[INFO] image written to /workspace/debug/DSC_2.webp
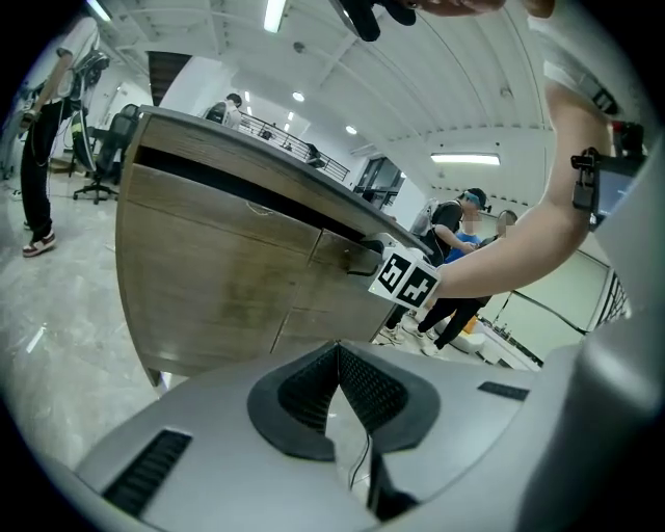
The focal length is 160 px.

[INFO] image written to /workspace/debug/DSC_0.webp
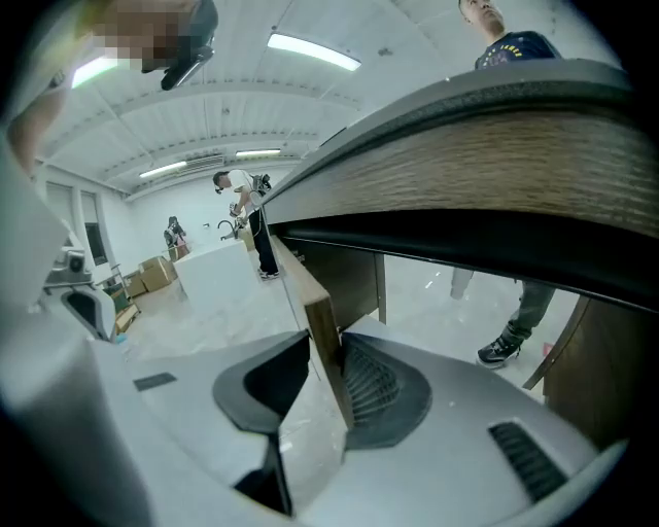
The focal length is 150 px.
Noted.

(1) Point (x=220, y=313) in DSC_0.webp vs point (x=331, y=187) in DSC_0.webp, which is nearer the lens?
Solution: Point (x=331, y=187) in DSC_0.webp.
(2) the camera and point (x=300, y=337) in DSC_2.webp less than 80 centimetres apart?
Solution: Yep.
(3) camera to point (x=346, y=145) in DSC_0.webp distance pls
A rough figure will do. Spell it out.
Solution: Eleven centimetres.
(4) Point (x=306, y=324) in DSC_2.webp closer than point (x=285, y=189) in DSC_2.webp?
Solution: Nope.
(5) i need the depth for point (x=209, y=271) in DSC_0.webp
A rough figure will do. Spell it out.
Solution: One hundred twenty-eight centimetres.
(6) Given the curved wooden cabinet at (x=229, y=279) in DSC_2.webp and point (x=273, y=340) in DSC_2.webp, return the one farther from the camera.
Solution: Point (x=273, y=340) in DSC_2.webp.
